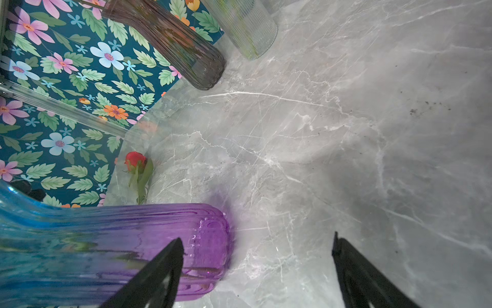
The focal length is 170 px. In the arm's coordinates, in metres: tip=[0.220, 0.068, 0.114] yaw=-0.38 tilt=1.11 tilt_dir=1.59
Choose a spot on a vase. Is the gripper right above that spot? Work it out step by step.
Vase: at (190, 54)
Where the gripper would land: (323, 248)
Offset right in the picture ≈ -0.182 m
Offset up in the picture ≈ 0.341 m
Picture right, in the arm's axes = (cos(yaw), sin(yaw)) = (cos(-0.38), sin(-0.38)) = (0.929, -0.371)
Picture up, in the arm's axes = (-sin(yaw), cos(yaw)) = (0.371, 0.929)
Move = offset right · picture right + offset up · picture up = -0.182 · (0.929, -0.371) + 0.341 · (0.371, 0.929) = (-0.043, 0.384) m
New position = tip + move = (0.220, 0.068) + (-0.043, 0.384) = (0.177, 0.452) m
Length of the move = √((-0.043)² + 0.384²) = 0.386 m
Lined up (within 0.02 m)? 0.386 ≥ 0.02, so no
